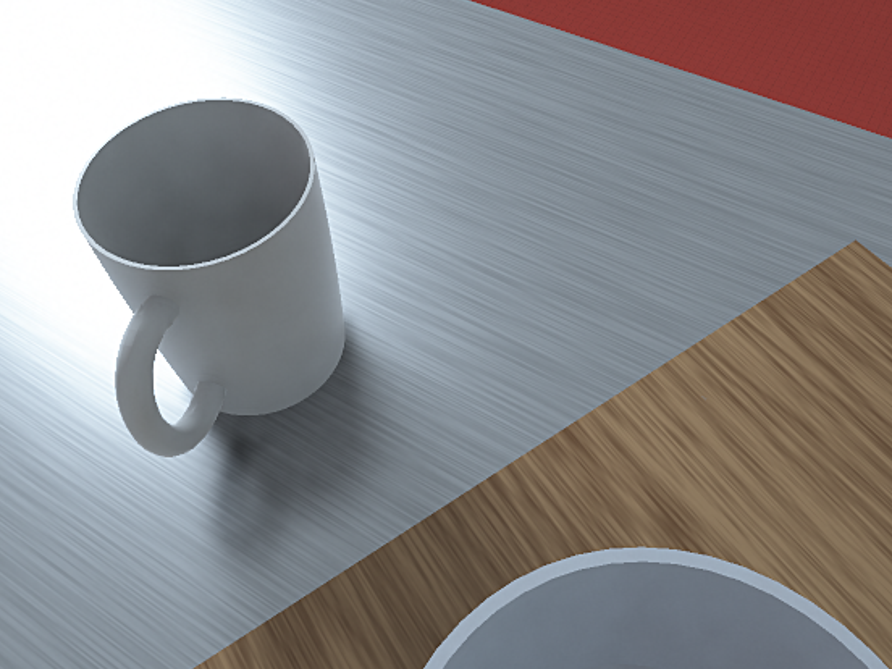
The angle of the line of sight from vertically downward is 35 deg.
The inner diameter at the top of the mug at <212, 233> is 7 cm.
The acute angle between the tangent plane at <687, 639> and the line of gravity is 20 deg.
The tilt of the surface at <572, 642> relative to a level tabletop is 68 deg.
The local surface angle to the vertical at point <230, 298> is 1 deg.
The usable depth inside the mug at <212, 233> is 8 cm.
